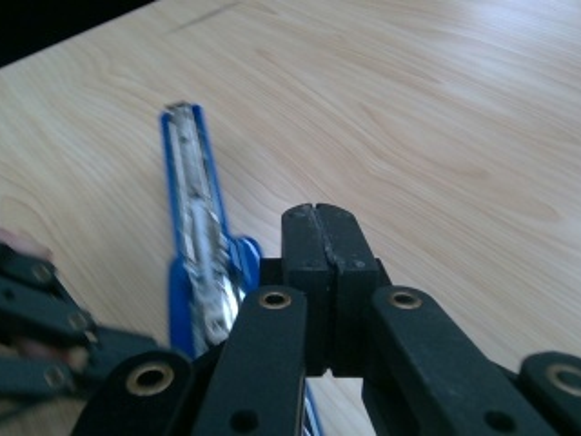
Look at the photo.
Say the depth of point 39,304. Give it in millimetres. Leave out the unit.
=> 133
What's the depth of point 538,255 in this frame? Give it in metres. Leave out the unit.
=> 0.197
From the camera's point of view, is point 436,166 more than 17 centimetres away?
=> Yes.
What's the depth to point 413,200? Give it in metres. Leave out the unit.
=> 0.224
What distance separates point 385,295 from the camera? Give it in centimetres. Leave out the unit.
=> 7.0
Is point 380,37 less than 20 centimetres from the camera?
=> No.
